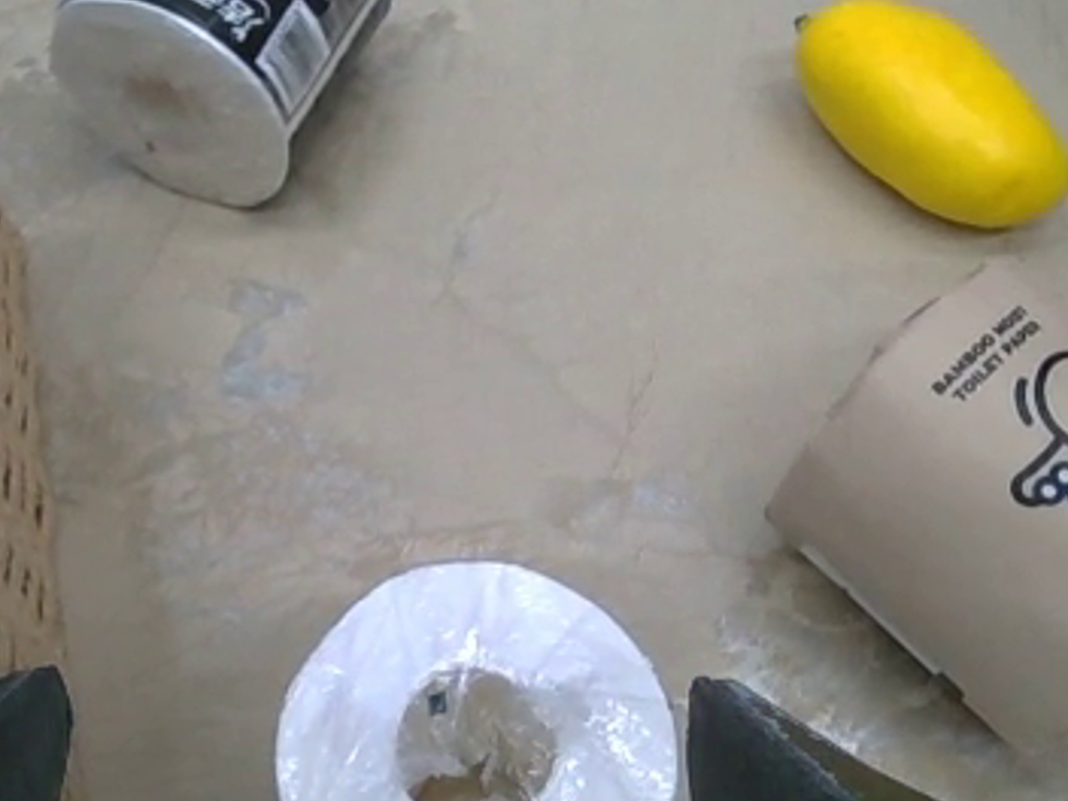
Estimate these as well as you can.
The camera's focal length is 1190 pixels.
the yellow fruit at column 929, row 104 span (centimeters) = 11.9
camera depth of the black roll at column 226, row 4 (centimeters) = 41.5
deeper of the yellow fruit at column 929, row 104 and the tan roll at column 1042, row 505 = yellow fruit
